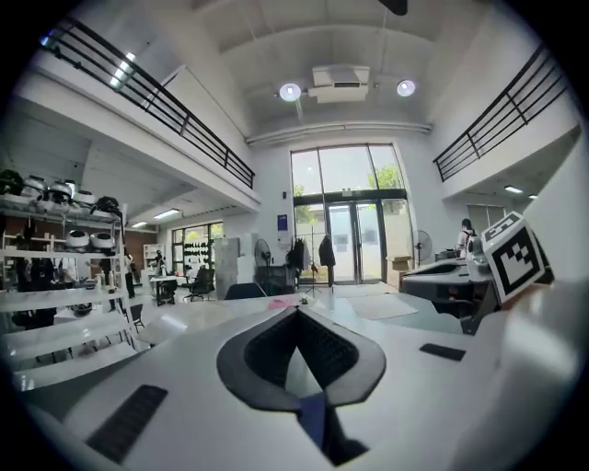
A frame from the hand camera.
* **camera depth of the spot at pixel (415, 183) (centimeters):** 332
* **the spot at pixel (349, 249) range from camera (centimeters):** 396
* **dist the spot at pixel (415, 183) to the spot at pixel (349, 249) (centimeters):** 296
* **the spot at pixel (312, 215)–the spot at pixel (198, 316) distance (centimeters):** 389
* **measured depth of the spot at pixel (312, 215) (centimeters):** 426
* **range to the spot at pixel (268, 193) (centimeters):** 434
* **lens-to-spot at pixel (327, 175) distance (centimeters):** 424
